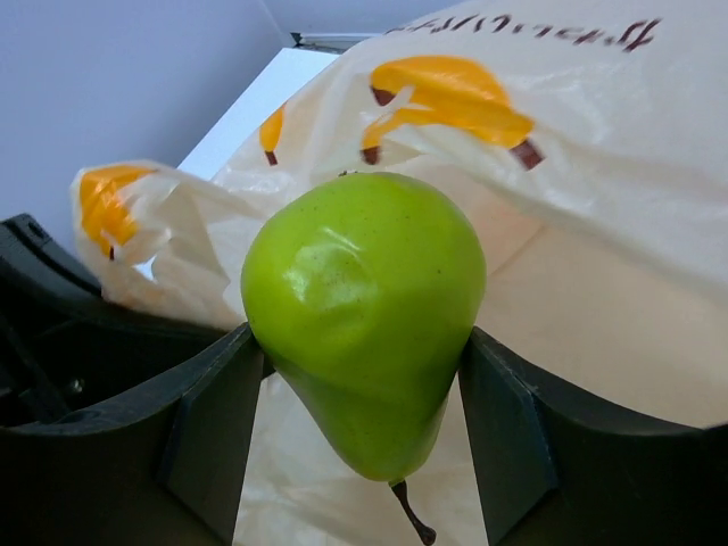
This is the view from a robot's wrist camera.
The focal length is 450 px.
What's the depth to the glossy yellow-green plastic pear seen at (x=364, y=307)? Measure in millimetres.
It's 101 millimetres away.

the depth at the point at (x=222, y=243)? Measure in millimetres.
Somewhere near 171 millimetres.

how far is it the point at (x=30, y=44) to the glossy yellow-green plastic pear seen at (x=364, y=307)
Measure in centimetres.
Looks like 57.5 centimetres.

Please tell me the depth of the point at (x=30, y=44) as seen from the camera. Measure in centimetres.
The depth is 47.7 centimetres.

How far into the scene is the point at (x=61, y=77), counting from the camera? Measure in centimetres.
Roughly 50.5 centimetres from the viewpoint.

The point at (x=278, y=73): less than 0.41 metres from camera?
Nope

